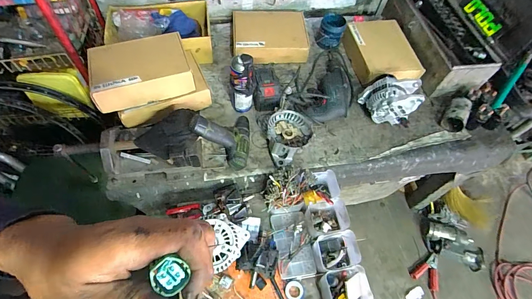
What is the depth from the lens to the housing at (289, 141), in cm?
87.9
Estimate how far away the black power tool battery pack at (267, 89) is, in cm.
93.8
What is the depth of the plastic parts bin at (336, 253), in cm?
78.5
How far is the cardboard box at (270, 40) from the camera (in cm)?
108.4
